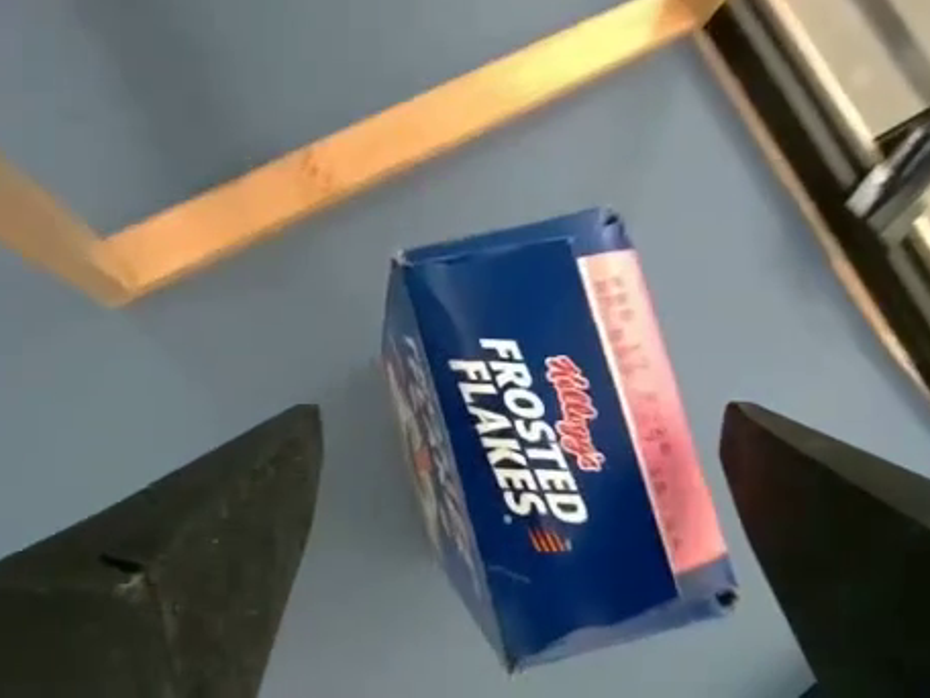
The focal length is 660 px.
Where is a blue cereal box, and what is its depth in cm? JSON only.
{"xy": [572, 527], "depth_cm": 9.8}
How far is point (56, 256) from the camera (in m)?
0.169
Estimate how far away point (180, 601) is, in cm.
6.2
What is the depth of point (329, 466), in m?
0.221
